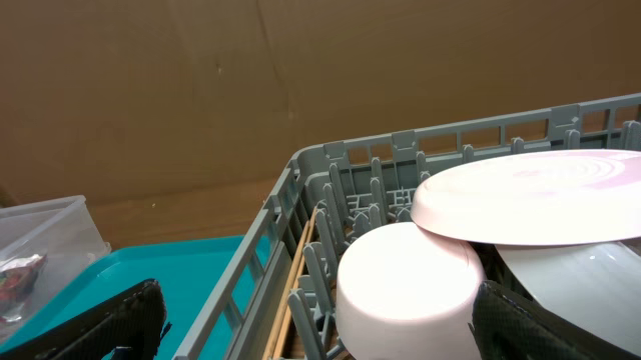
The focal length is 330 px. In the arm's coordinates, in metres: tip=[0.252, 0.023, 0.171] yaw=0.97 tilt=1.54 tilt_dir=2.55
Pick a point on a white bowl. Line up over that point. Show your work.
White bowl: at (411, 271)
Spot straight below the gripper: below the picture
Gap right in the picture ≈ 0.042 m
Gap up in the picture ≈ 0.092 m
Picture right, in the arm's axes = (cos(yaw), sin(yaw)) = (cos(0.97), sin(0.97)) = (0.565, 0.825)
Picture up, in the arm's axes = (-sin(yaw), cos(yaw)) = (-0.825, 0.565)
Move = gap right × picture right + gap up × picture up = 0.042 × (0.565, 0.825) + 0.092 × (-0.825, 0.565) = (-0.052, 0.087) m
New position = tip + move = (0.252, 0.023) + (-0.052, 0.087) = (0.200, 0.110) m
Length of the move = √((-0.052)² + 0.087²) = 0.101 m
Lined up to begin with (within 0.02 m)? 0.101 ≥ 0.02, so no
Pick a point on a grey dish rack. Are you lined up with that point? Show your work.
Grey dish rack: at (359, 189)
Spot straight below the gripper: below the picture
Gap right in the picture ≈ 0.021 m
Gap up in the picture ≈ 0.349 m
Picture right, in the arm's axes = (cos(yaw), sin(yaw)) = (cos(0.97), sin(0.97)) = (0.565, 0.825)
Picture up, in the arm's axes = (-sin(yaw), cos(yaw)) = (-0.825, 0.565)
Move = gap right × picture right + gap up × picture up = 0.021 × (0.565, 0.825) + 0.349 × (-0.825, 0.565) = (-0.276, 0.215) m
New position = tip + move = (0.252, 0.023) + (-0.276, 0.215) = (-0.024, 0.238) m
Length of the move = √((-0.276)² + 0.215²) = 0.350 m
Lined up (within 0.02 m)? 0.350 ≥ 0.02, so no
